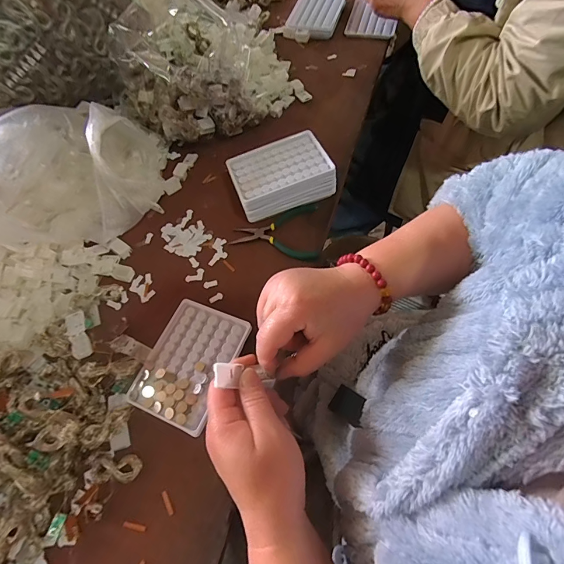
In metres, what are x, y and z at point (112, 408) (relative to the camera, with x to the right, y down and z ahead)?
(-0.182, 0.137, 0.379)

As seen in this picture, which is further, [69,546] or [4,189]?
[4,189]

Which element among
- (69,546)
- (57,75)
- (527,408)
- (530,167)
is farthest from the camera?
(57,75)

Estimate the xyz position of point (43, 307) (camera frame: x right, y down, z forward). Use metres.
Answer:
(-0.295, 0.031, 0.436)

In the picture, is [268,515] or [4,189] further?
[4,189]

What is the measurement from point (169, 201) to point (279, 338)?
1.159 feet

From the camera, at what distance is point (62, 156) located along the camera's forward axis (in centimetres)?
46.8

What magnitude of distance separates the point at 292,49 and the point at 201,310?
0.573 meters

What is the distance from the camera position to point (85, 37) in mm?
505

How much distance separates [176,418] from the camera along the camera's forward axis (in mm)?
365

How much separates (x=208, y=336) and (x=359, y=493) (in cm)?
23.1

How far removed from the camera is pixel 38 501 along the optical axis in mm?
340

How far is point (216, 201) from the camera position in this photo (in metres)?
0.523

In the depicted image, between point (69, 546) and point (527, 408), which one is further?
point (69, 546)

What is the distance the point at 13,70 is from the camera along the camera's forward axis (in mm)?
462

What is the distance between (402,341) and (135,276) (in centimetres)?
34.4

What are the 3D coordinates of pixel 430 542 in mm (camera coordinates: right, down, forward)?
(81, 142, 192)

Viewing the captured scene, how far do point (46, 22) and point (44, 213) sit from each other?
0.820ft

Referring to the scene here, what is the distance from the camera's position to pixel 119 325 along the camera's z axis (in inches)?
16.85

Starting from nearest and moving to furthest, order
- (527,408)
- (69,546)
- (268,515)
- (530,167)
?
(527,408), (268,515), (530,167), (69,546)

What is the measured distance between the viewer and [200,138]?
1.883 ft

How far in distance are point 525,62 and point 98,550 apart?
29.89 inches

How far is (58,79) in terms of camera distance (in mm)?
501
